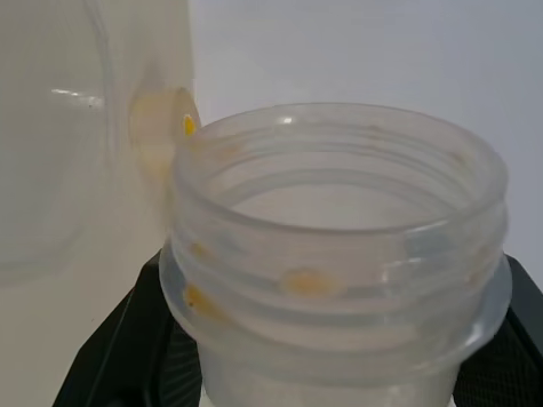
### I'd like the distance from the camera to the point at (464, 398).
Looks like 75 mm.

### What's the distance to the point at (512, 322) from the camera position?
67 mm or so.

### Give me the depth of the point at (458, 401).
Maybe 78 mm.

